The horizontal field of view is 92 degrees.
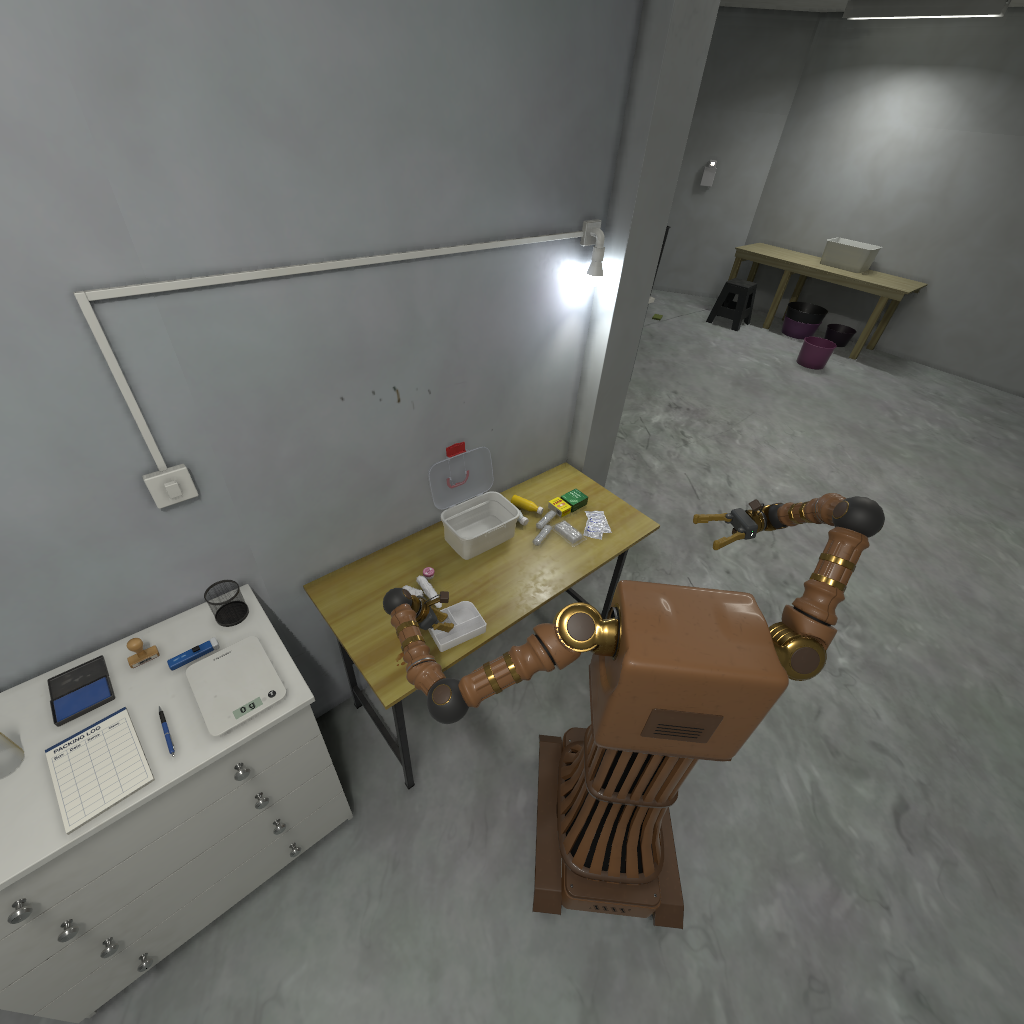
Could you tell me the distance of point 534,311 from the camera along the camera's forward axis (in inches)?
63.49

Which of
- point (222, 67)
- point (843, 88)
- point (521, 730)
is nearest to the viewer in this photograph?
point (222, 67)

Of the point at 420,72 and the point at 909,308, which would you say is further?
the point at 909,308

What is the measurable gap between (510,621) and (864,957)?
5.056 feet

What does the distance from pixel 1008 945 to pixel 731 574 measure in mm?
1635

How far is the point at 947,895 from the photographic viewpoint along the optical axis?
1701mm

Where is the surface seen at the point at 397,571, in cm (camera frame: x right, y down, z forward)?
(-38.3, 19.9, 165.7)

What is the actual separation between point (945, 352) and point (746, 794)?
5.739 meters

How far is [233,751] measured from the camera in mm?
1124

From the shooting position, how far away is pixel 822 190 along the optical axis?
5544mm

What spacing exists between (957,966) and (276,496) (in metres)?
2.528

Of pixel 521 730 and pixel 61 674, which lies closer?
pixel 61 674

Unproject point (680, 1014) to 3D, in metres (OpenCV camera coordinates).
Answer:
(0.488, 1.455, 1.434)

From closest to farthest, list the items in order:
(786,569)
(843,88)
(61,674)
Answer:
1. (61,674)
2. (786,569)
3. (843,88)

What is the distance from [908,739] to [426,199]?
273.4cm

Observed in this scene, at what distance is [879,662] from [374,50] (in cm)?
300.2

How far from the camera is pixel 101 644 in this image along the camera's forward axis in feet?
4.104

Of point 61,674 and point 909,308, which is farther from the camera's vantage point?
point 909,308

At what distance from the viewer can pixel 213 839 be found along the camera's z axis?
1252 millimetres

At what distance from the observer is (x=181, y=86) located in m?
0.825

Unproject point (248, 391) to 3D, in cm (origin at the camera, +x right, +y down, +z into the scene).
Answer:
(-61.5, -28.1, 115.7)

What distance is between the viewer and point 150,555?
3.975 ft

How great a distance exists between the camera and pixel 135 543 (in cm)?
117.3
